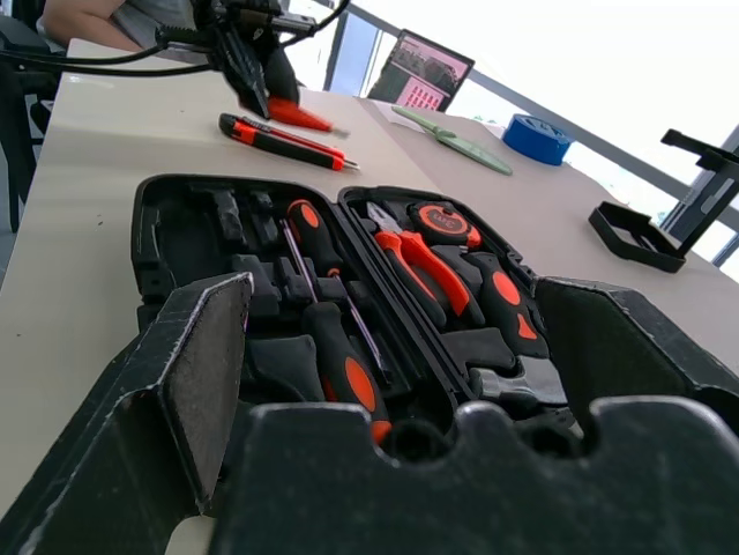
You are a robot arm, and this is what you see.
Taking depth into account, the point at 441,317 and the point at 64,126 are 37.1 centimeters apart.
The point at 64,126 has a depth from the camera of 40.3 centimeters.
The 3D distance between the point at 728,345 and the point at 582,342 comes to 51.7 centimeters.
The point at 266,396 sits 21.7 centimeters from the camera.
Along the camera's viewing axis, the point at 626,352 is 6.9 centimeters out.
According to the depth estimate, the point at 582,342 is 8.2 centimeters from the camera.
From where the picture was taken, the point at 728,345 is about 46.8 centimeters away.
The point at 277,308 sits 26.3 centimeters from the camera.
